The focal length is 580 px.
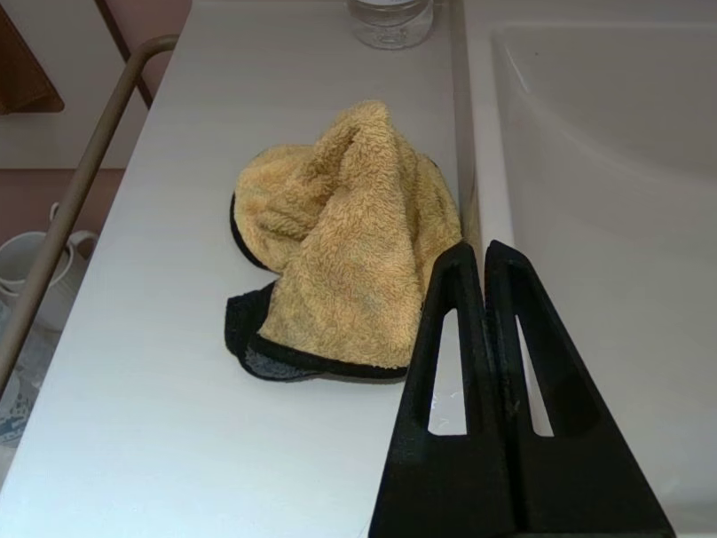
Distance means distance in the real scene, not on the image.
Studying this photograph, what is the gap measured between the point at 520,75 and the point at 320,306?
9.55 inches

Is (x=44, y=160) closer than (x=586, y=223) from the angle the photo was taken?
No

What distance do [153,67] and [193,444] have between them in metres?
0.396

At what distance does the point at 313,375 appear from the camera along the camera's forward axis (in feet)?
0.999

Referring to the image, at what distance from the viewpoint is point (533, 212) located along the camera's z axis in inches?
14.90

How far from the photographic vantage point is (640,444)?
30.0 cm

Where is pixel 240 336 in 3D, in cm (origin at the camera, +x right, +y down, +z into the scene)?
(-6.1, 3.6, 31.7)

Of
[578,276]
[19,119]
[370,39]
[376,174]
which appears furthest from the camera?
[19,119]

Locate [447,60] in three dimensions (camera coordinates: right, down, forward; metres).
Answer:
(0.073, -0.169, 0.471)

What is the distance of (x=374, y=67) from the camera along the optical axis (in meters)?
0.473

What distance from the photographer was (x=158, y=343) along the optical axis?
326mm

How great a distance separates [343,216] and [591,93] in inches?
9.99

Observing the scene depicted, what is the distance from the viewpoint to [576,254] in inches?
14.91

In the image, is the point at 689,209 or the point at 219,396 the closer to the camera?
the point at 219,396

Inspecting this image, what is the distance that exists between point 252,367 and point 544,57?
29.3cm

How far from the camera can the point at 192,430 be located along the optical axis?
0.292 m

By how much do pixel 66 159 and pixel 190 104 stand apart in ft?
1.214

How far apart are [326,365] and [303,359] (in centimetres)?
1.3

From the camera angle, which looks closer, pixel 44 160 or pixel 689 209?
pixel 689 209

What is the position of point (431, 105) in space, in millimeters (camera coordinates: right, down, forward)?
(57, -124, 440)

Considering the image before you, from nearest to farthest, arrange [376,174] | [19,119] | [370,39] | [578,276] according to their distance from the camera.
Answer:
[376,174]
[578,276]
[370,39]
[19,119]

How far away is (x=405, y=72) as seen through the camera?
0.467 metres

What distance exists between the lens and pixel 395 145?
0.261 m
